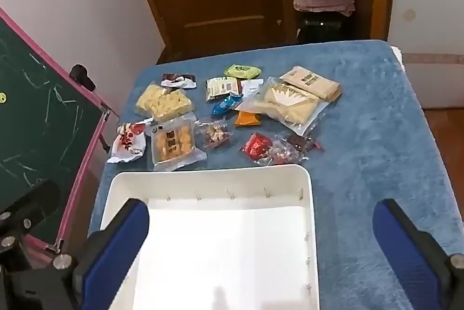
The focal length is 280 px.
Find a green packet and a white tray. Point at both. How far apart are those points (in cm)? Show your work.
Green packet: pixel (238, 71), depth ≈ 64.6 cm
White tray: pixel (225, 266), depth ≈ 39.0 cm
Difference across the image ≈ 33.5 cm
Depth difference = 64.6 − 39.0 = 25.6 cm
Distance = √(difference across the image² + depth difference²) = √(33.5² + 25.6²) = 42.2 cm
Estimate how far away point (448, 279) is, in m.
0.062
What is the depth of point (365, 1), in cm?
100.6
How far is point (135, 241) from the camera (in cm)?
10.3
